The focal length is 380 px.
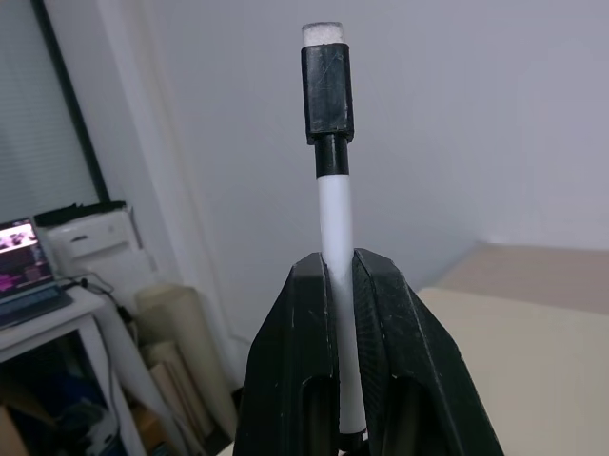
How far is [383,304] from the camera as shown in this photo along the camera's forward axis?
2.77 inches

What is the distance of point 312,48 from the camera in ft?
0.323

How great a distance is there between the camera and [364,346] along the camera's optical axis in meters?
0.071

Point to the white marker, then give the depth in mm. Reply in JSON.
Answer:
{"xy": [334, 210], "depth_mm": 97}

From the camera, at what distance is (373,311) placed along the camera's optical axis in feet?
0.228

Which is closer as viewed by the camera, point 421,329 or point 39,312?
point 421,329

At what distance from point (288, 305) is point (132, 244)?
1.452 meters

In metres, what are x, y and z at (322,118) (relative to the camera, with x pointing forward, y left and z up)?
(0.098, -0.005, 0.029)

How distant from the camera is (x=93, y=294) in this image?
3.254 ft

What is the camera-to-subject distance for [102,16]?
1045 millimetres

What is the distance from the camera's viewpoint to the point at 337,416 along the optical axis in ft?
0.205

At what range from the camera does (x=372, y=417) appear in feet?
0.220

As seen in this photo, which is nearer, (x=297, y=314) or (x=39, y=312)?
(x=297, y=314)

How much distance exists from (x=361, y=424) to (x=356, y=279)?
0.036 metres

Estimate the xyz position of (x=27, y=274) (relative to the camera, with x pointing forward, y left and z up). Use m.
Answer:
(1.038, 0.777, -0.125)

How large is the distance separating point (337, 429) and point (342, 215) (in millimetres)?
51

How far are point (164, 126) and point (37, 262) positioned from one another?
541mm

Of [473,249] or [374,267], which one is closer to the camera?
[374,267]
